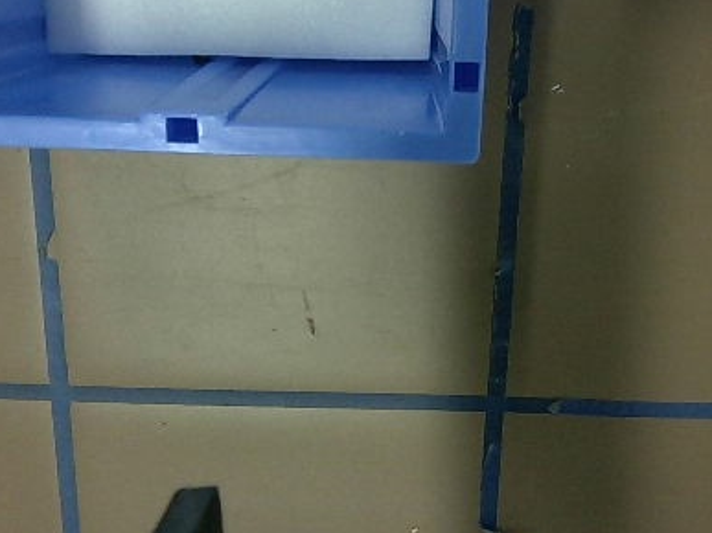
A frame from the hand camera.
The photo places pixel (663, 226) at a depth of 17.0 in.
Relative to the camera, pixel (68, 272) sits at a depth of 18.3 in.
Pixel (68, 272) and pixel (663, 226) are 12.3 in apart.
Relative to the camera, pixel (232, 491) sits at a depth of 20.0 in.
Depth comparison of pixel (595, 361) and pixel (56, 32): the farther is pixel (595, 361).
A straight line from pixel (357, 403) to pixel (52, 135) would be 9.7 in long.
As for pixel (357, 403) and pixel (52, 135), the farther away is pixel (357, 403).
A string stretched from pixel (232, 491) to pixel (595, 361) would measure 8.7 in.
